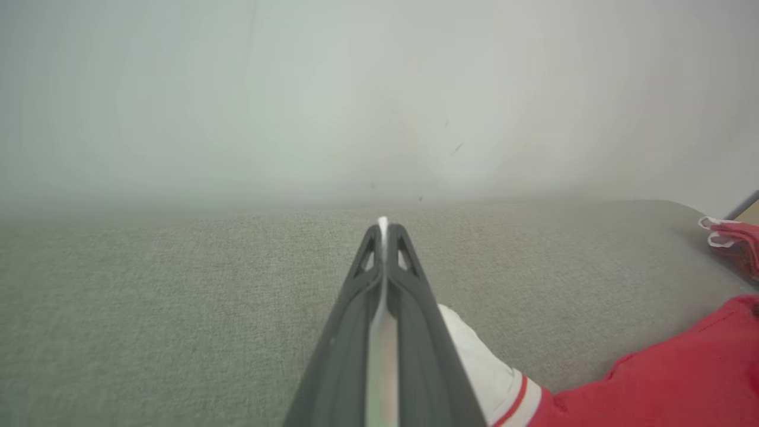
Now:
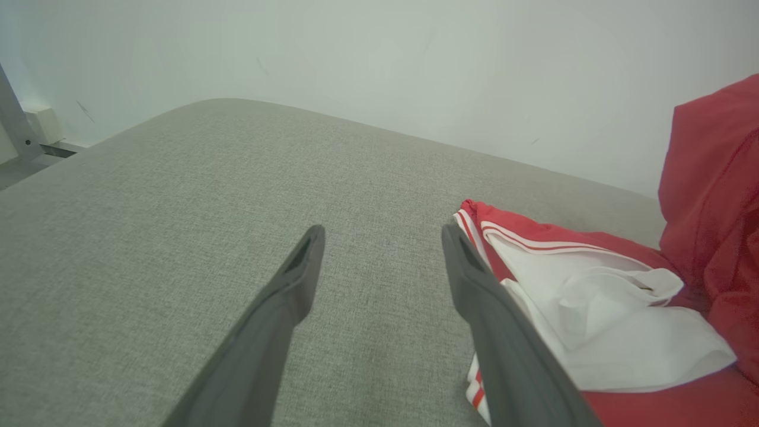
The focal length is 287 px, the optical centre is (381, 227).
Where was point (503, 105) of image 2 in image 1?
[392, 127]
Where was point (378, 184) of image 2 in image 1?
out of view
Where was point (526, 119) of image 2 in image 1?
[426, 140]
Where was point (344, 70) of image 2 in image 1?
[91, 105]
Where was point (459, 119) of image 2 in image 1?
[332, 154]
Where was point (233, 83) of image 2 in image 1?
out of view
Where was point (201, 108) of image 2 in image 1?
out of view
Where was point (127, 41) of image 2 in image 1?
out of view
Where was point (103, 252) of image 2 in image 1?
out of view
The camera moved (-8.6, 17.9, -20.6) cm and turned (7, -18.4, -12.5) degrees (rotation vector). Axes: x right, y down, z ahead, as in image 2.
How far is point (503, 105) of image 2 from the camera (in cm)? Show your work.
Same point in image 1: (392, 127)
Lens distortion: small
With the camera's turn undone = (392, 127) rotated by (-7, 18.4, 12.5) degrees = (505, 174)
Disparity in y = 174 - 105 = 69 px
Pixels from centre = 174 - 227 = -53 px
Depth = (focal length * move down - pixels from centre * move ahead) / disparity = (287 * 17.9 - (-53) * (-20.6)) / 69 = (5137.3 - 1091.8) / 69 = 4045.5 / 69 = 58.6 cm
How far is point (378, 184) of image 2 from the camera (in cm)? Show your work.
Same point in image 1: out of view, so can't triangulate
Depth by eye ~ 29.2 cm
